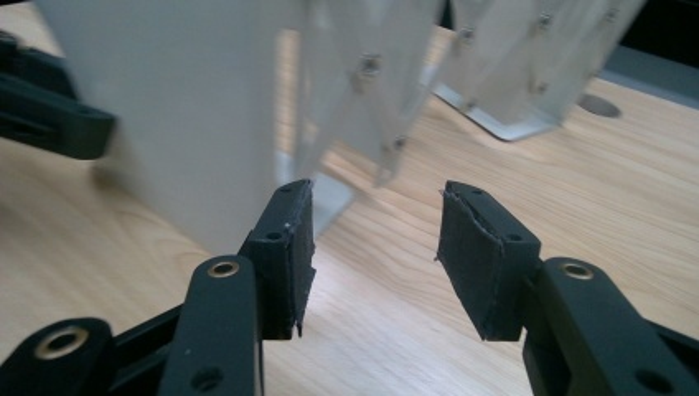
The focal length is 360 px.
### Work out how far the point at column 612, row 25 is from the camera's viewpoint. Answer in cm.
Its depth is about 26.1 centimetres.

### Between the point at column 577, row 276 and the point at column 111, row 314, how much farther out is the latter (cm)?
Roughly 8.5 centimetres.

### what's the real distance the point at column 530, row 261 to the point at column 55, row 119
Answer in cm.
My estimate is 17.4 centimetres.

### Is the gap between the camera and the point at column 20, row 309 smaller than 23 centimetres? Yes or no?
yes

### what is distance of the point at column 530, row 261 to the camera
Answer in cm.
7.3 centimetres, roughly.

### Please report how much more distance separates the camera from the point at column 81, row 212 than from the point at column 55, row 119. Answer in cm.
Approximately 4.6 centimetres.

